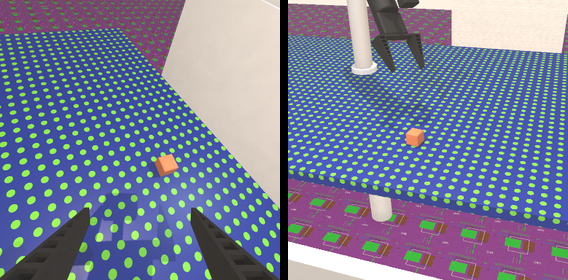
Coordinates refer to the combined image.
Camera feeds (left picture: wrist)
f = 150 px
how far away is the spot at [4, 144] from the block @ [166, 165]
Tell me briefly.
About 314 millimeters apart.
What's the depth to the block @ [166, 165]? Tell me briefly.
About 284 millimeters from the camera.
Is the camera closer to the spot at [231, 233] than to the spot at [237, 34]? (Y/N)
Y
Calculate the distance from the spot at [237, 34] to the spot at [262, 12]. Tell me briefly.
~84 millimeters
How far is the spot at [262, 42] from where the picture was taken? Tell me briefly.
The camera is 499 millimeters from the spot at [262, 42].
